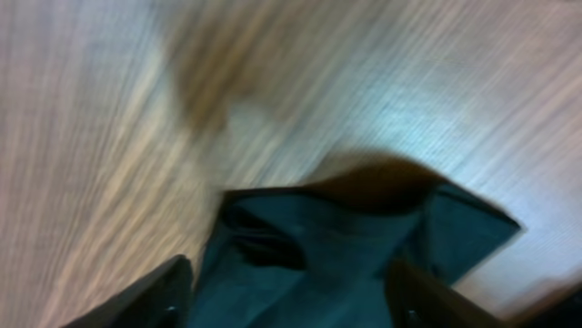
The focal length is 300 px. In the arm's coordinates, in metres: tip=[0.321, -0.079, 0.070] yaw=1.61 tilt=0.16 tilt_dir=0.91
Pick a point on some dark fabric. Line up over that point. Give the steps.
Dark fabric: at (300, 253)
Spot straight below the gripper: (272, 156)
Error right in the picture: about 0.015 m
Error up in the picture: about -0.063 m
Picture right, in the arm's axes = (cos(yaw), sin(yaw)) = (cos(1.61), sin(1.61)) = (-0.039, 0.999)
Picture up, in the arm's axes = (-sin(yaw), cos(yaw)) = (-0.999, -0.039)
Move = error right * picture right + error up * picture up = 0.015 * (-0.039, 0.999) + (-0.063) * (-0.999, -0.039) = (0.062, 0.017) m
Target = tip + move = (0.321, -0.079) + (0.062, 0.017) = (0.383, -0.062) m
Length of the move = sqrt(0.062^2 + 0.017^2) = 0.064 m
Lined up to begin with (within 0.02 m)? 0.064 >= 0.02, so no
